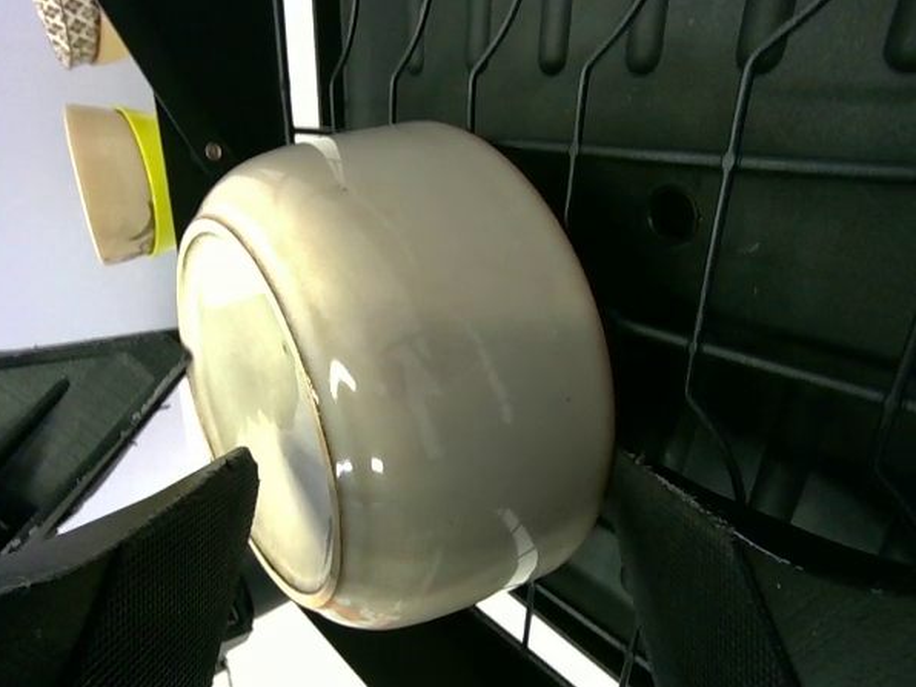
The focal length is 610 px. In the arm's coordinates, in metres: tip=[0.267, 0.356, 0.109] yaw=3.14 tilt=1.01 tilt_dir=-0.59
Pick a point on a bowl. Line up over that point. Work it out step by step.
Bowl: at (391, 328)
Spot straight below the gripper: (430, 449)
Gap right in the image ≈ 0.011 m (measured parallel to the ground, though from here the point appears left of the landing spot)
Gap up in the image ≈ 0.037 m
Image right, in the arm's axes = (cos(yaw), sin(yaw)) = (cos(3.14), sin(3.14)) = (-1.000, 0.002)
Image up, in the arm's axes = (-sin(yaw), cos(yaw)) = (-0.002, -1.000)
Move = gap right · image right + gap up · image up = 0.011 · (-1.000, 0.002) + 0.037 · (-0.002, -1.000) = (-0.011, -0.037) m
Goal = tip + move = (0.267, 0.356) + (-0.011, -0.037) = (0.256, 0.319) m
Distance to move = √((-0.011)² + (-0.037)²) = 0.039 m
Lined up already (within 0.02 m)? 0.039 ≥ 0.02, so no
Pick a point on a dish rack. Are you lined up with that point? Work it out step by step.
Dish rack: at (720, 148)
Spot straight below the gripper: (430, 449)
Gap right in the image ≈ 0.024 m
Gap up in the image ≈ 0.069 m
Image right, in the arm's axes = (cos(yaw), sin(yaw)) = (cos(3.14), sin(3.14)) = (-1.000, 0.002)
Image up, in the arm's axes = (-sin(yaw), cos(yaw)) = (-0.002, -1.000)
Move = gap right · image right + gap up · image up = 0.024 · (-1.000, 0.002) + 0.069 · (-0.002, -1.000) = (-0.024, -0.069) m
Goal = tip + move = (0.267, 0.356) + (-0.024, -0.069) = (0.243, 0.287) m
Distance to move = √((-0.024)² + (-0.069)²) = 0.073 m
Lined up (within 0.02 m)? 0.073 ≥ 0.02, so no
